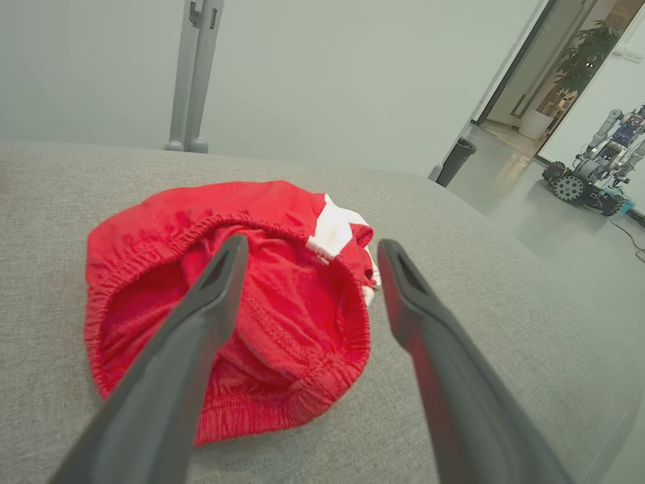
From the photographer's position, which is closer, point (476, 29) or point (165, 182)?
point (165, 182)

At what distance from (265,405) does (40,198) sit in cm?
23.7

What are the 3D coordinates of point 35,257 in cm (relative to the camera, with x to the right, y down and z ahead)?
(-18.4, 1.0, 19.5)

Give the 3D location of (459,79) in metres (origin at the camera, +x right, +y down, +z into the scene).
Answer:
(0.414, -0.492, 0.994)

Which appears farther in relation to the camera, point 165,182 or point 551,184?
point 551,184

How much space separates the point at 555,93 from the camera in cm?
399.9

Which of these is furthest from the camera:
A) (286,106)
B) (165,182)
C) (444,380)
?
(286,106)

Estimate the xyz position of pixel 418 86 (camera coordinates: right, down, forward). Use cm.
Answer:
(27.2, -44.0, 92.6)

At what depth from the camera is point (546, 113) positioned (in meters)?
4.14

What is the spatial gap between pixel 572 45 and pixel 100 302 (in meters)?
5.23

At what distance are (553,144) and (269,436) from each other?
4472 millimetres

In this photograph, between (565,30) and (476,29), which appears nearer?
(476,29)

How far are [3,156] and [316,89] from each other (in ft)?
2.08

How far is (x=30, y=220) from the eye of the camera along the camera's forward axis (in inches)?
8.42

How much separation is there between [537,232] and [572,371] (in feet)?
6.40

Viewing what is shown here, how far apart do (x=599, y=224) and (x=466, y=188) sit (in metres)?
1.27

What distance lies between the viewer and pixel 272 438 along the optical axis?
177 millimetres

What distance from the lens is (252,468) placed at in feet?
0.54

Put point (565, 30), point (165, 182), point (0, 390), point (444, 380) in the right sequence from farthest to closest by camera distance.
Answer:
point (565, 30), point (165, 182), point (0, 390), point (444, 380)

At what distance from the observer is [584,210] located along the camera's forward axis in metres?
2.76

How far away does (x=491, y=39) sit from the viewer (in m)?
0.95

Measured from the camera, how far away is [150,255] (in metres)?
0.16

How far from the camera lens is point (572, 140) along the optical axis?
135.87 inches
